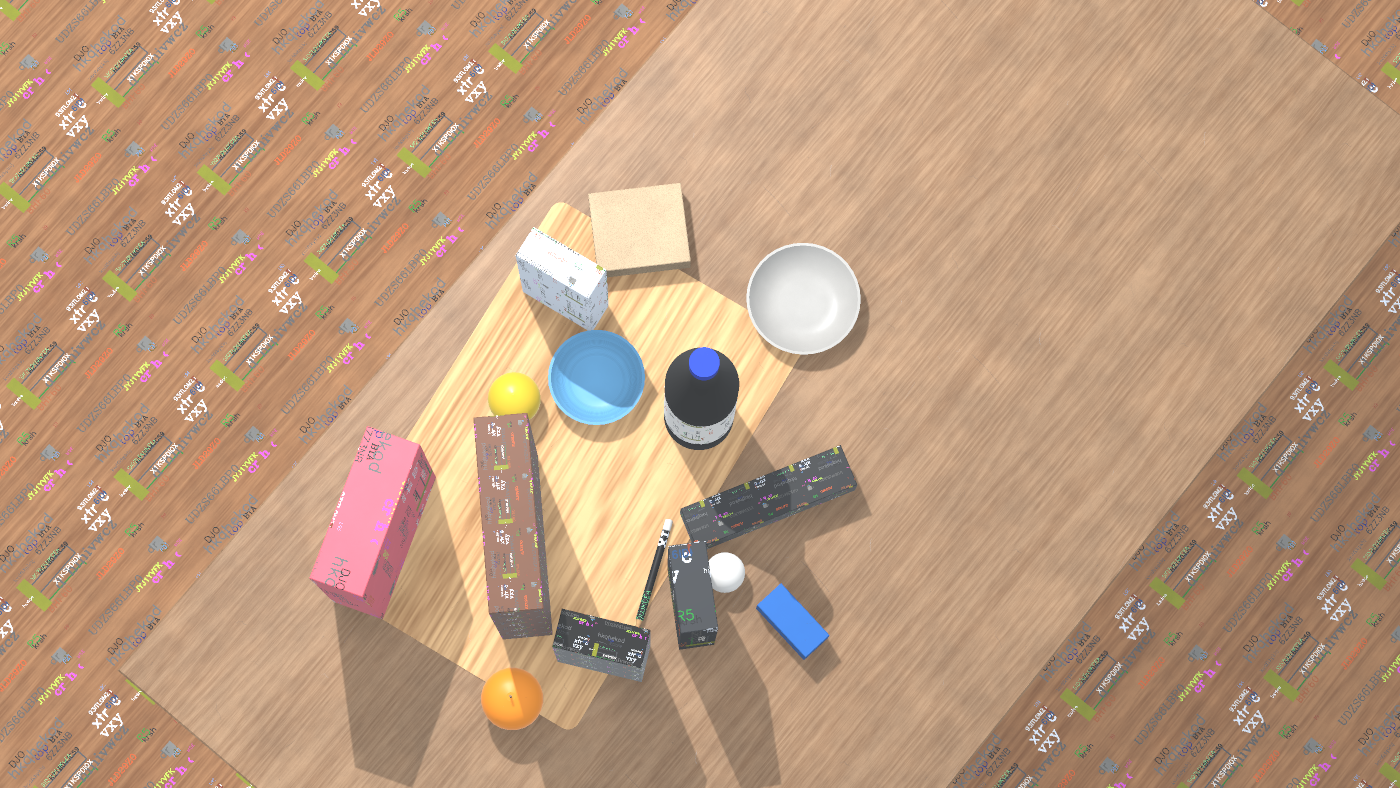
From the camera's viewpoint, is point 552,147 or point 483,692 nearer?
point 483,692

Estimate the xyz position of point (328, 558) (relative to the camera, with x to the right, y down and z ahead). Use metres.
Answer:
(-0.369, 0.163, 2.766)

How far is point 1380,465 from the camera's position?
148.34 inches

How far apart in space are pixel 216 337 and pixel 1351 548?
5.104 ft

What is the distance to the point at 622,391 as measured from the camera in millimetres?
3018

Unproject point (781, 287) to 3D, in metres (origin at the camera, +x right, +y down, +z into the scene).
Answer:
(0.089, -0.116, 3.043)

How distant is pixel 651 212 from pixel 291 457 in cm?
91.6

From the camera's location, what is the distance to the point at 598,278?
2.87m

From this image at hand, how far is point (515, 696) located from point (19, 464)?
1.12m

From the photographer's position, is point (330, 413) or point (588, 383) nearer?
point (588, 383)

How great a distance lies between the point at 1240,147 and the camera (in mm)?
3086

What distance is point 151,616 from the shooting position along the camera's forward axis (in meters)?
3.70

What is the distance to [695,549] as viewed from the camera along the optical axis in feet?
9.22

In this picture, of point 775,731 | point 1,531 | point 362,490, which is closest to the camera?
point 362,490

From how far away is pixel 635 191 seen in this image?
3031 mm

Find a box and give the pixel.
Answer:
(602, 645)

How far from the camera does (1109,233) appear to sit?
3066 mm

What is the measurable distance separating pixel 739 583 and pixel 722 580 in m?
0.02
